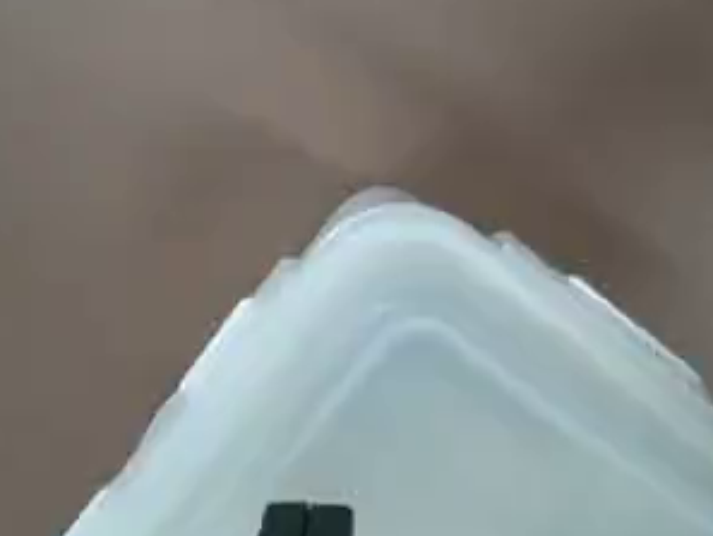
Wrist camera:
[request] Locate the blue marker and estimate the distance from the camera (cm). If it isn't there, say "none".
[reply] none
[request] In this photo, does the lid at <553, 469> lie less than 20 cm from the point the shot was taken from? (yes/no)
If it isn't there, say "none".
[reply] Yes
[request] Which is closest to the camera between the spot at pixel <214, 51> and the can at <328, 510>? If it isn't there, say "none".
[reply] none
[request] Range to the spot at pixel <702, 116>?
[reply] 28.1 cm
